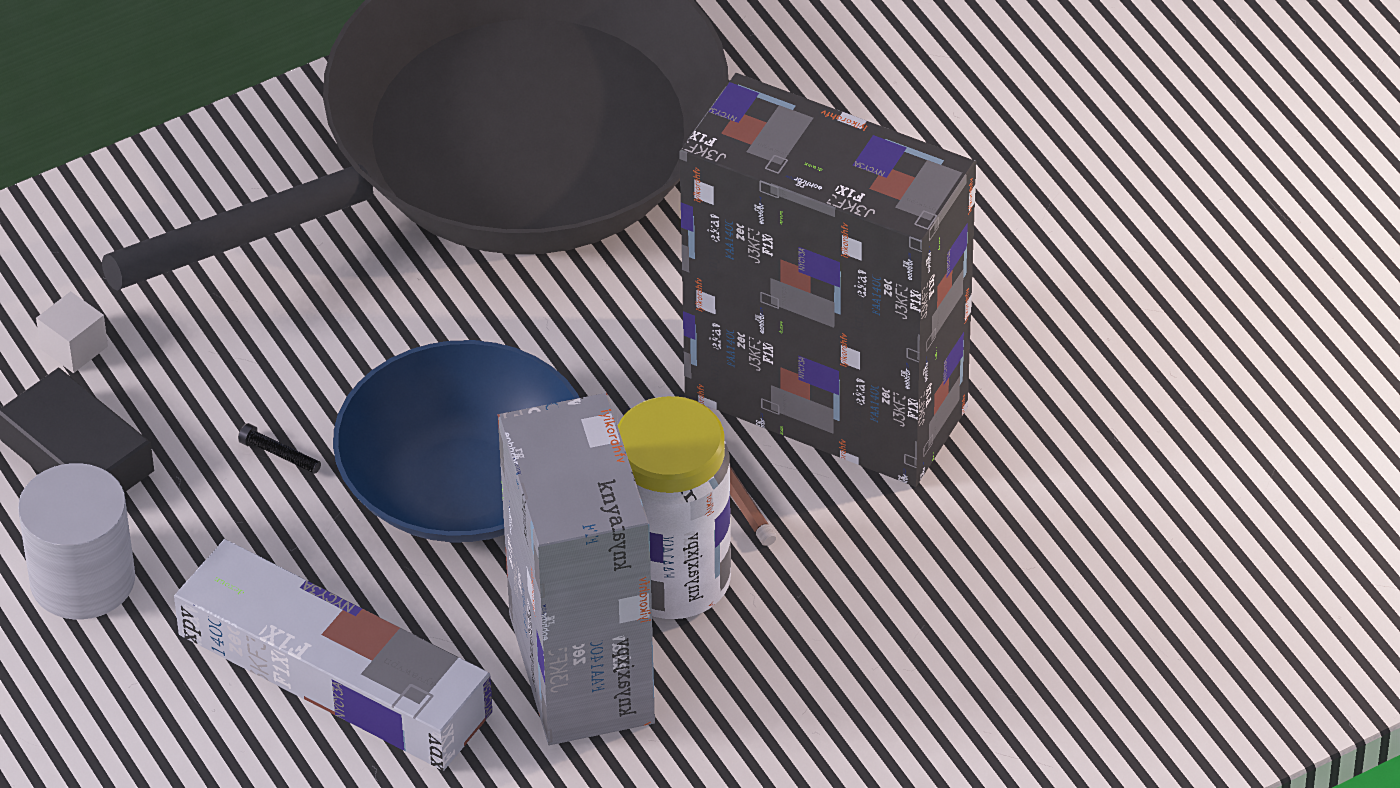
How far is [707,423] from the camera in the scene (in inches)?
125.11

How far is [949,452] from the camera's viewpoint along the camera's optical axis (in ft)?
10.912

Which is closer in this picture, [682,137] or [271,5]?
[682,137]

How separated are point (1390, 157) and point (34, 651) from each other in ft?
2.819

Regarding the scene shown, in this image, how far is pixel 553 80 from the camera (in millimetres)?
3515

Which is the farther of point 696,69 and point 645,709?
point 696,69

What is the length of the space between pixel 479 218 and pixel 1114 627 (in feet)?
1.550

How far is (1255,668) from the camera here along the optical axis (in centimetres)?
322.2

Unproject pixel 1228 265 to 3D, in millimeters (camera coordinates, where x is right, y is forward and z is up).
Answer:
(308, 3417, 75)

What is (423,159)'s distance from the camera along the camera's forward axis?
3474mm

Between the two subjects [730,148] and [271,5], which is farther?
[271,5]

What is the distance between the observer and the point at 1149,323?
338.8cm

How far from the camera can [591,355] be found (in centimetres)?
337.7

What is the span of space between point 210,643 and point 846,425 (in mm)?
379

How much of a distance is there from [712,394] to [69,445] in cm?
36.6

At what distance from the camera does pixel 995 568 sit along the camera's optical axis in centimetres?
327.0

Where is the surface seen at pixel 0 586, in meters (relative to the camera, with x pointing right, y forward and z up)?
(-0.391, 3.270, -0.108)

